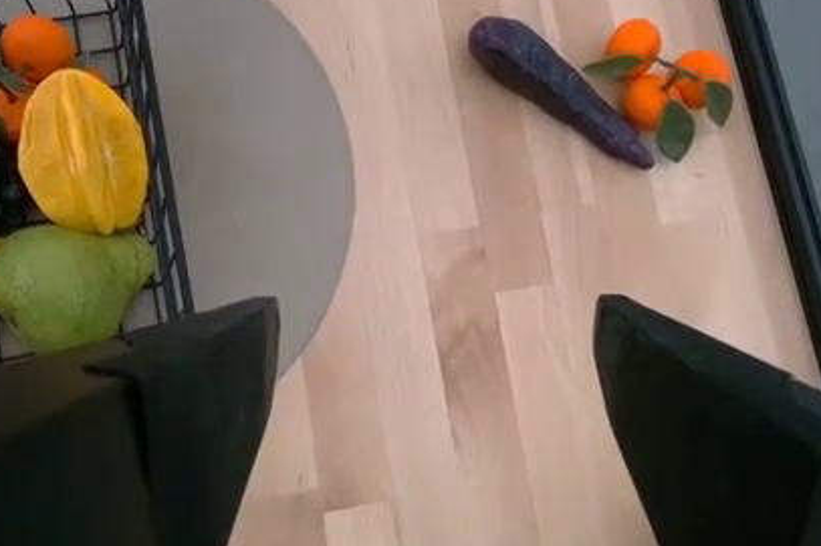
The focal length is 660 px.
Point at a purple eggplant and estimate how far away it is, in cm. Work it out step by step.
Position in the image: (561, 89)
Edge pixels: (474, 23), (652, 165)
Size in pixels = √((652 − 474)² + (165 − 23)²) = 228 px
True size ≈ 16.9 cm
Depth = focal length × true size ÷ size in pixels = 660 × 16.9 ÷ 228 = 48.9 cm
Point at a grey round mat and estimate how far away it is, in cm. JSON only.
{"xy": [259, 160], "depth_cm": 46.1}
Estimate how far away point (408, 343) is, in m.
0.449
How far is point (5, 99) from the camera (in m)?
0.413
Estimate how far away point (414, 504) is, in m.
0.427
